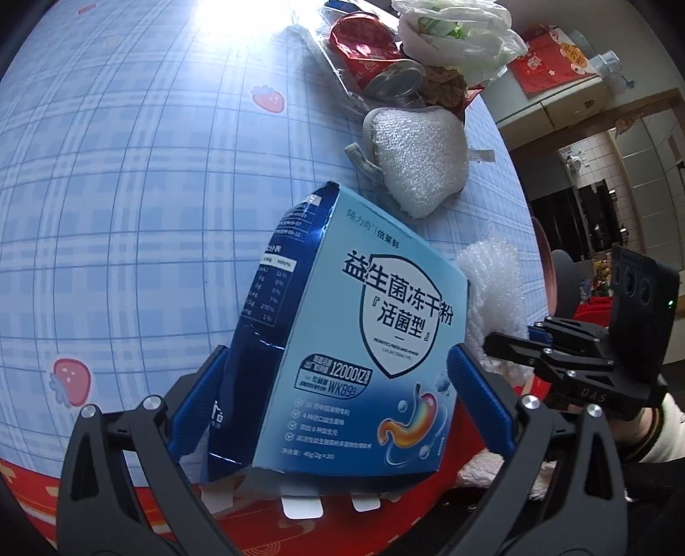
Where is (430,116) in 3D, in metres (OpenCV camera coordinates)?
(0.076, -0.137, 0.189)

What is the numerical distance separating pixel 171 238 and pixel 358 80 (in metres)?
0.19

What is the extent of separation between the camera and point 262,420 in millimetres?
84

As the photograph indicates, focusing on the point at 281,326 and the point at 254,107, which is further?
the point at 254,107

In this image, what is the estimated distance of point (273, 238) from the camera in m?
0.11

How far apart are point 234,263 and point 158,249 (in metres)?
0.04

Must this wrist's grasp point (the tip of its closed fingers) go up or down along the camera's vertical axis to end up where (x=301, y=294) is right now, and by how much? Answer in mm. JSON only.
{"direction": "up", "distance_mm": 27}

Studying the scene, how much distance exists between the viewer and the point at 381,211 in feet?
0.46

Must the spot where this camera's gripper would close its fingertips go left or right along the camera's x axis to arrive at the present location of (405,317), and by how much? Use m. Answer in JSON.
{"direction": "right", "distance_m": 0.032}

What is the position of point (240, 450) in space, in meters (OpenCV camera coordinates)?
(-0.039, 0.068, 0.080)

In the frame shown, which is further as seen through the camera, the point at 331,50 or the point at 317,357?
the point at 331,50

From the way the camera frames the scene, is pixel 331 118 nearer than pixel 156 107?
No

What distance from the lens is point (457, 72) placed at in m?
0.20

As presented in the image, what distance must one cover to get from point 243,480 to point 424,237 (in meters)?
0.21

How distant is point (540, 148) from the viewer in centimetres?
150.6

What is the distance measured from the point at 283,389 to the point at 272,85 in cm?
19.8

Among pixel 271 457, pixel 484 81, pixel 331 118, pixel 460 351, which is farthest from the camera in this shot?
pixel 484 81

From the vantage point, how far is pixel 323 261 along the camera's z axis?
0.11 meters

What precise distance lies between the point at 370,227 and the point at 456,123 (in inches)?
6.97

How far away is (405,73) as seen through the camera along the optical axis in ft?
0.56

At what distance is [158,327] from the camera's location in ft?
0.32

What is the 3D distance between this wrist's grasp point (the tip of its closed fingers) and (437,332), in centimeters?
5.6

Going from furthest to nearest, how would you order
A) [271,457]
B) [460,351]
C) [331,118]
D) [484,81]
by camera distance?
[484,81]
[331,118]
[460,351]
[271,457]

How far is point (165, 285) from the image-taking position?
0.341ft

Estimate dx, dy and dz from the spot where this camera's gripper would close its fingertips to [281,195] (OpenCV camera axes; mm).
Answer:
(-35, -81, 15)

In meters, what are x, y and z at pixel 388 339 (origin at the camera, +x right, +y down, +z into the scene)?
(0.022, 0.031, 0.123)

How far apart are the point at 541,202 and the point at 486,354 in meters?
3.57
